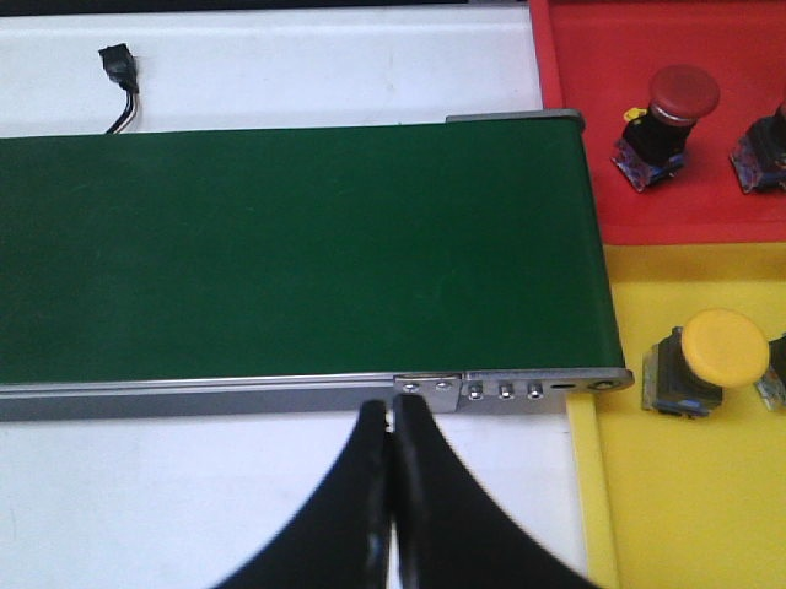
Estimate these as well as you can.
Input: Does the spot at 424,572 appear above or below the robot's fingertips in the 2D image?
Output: Below.
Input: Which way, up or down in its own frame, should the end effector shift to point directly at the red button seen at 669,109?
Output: Up.
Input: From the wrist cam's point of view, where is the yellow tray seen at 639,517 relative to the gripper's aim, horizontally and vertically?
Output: 0.127 m right and 0.157 m down.
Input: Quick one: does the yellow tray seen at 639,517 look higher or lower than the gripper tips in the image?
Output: Lower.
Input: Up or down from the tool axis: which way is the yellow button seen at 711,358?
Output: Down.
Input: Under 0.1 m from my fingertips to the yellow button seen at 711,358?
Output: No.
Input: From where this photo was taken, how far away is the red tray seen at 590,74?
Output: 0.449 m.
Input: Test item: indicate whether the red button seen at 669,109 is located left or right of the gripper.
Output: Right.
